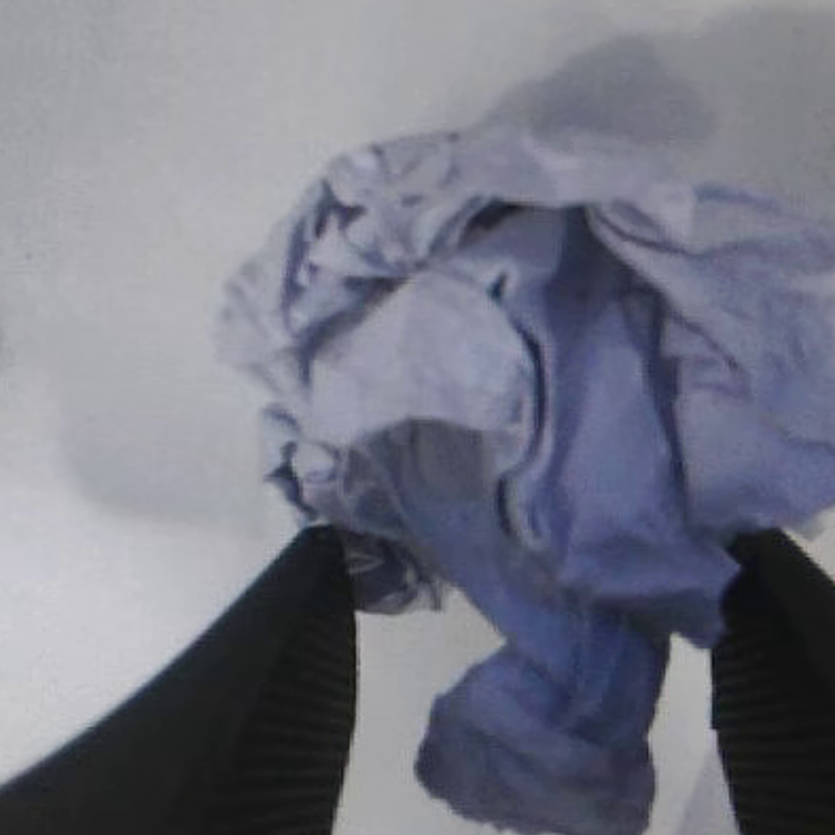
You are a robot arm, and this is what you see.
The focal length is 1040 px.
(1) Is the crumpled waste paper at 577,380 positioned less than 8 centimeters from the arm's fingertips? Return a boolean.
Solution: True
